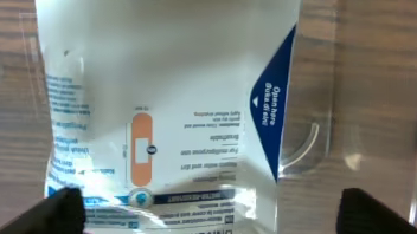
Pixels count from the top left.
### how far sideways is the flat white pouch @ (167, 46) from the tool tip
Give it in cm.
1.1cm to the left, roughly.

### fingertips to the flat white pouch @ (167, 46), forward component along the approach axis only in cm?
Estimated 3.6cm.

